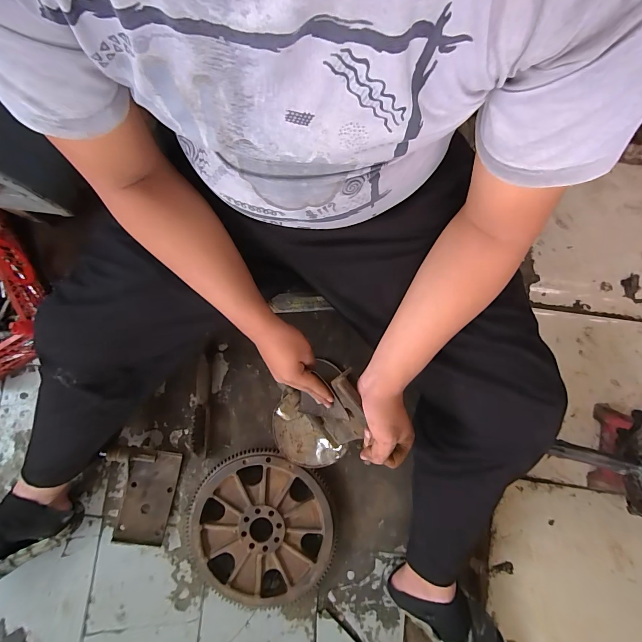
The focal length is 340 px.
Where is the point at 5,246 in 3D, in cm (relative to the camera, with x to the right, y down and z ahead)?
(-69.6, -16.4, 74.7)

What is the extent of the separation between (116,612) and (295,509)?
0.430 metres

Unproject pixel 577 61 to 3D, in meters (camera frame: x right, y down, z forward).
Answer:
(0.145, -0.147, 0.191)

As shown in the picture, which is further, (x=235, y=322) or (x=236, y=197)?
(x=235, y=322)

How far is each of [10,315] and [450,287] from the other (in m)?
0.943

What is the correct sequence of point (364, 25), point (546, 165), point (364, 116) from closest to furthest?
point (364, 25) → point (364, 116) → point (546, 165)

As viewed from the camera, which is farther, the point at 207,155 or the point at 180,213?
the point at 180,213

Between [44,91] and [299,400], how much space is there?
50.2cm

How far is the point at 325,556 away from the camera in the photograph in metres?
0.687

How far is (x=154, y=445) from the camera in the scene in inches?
30.15

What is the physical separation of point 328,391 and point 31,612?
2.684ft

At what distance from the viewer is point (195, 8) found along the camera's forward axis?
0.651 ft

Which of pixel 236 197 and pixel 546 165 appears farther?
pixel 236 197

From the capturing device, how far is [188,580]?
0.725 m

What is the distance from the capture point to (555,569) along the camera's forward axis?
2.321 ft

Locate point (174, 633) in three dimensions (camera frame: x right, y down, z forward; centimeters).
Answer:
(-30.9, 65.9, 71.4)

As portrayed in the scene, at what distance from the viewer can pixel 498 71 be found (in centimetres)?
21.4

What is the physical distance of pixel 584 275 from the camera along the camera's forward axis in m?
0.816

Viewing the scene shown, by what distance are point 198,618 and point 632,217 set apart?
1.355 m

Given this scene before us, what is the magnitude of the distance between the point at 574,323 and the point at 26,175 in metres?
1.134

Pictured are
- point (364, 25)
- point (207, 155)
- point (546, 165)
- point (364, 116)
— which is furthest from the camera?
point (207, 155)

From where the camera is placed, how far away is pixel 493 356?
0.460 m

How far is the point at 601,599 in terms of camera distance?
69.4 cm
